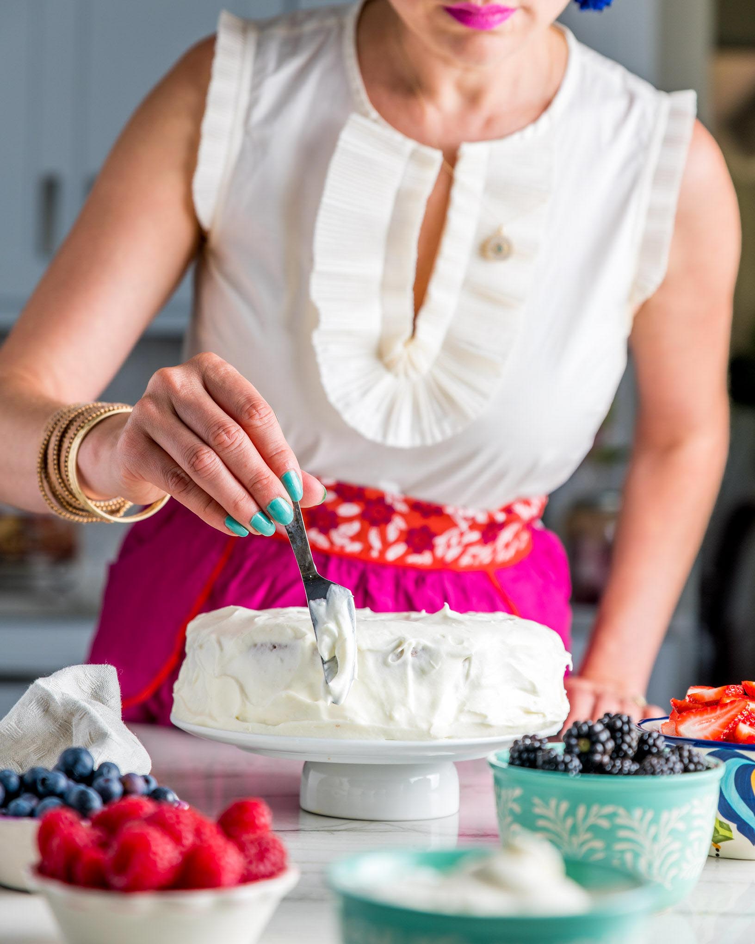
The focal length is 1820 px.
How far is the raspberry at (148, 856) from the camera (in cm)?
74.9
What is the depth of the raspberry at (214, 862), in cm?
75.2
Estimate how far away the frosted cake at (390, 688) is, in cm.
102.3
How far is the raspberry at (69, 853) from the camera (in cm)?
76.6
